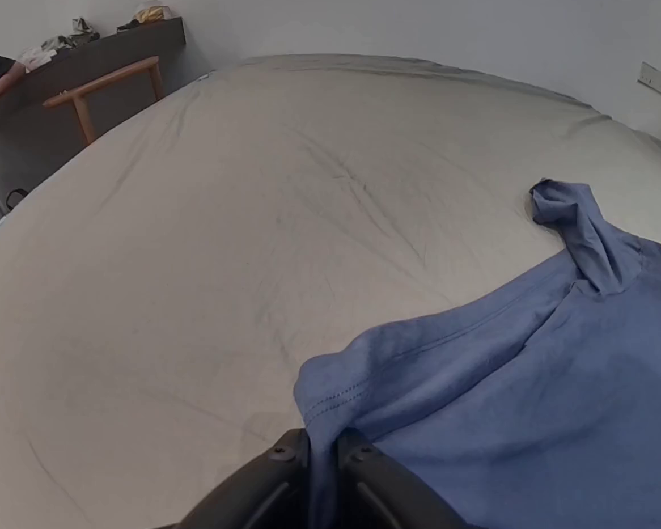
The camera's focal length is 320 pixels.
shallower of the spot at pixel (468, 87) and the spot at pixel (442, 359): The spot at pixel (442, 359).
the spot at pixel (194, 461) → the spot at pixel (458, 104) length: 80.0 cm.
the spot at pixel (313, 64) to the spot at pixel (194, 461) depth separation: 79.0 cm.
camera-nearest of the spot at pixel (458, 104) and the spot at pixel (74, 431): The spot at pixel (74, 431).
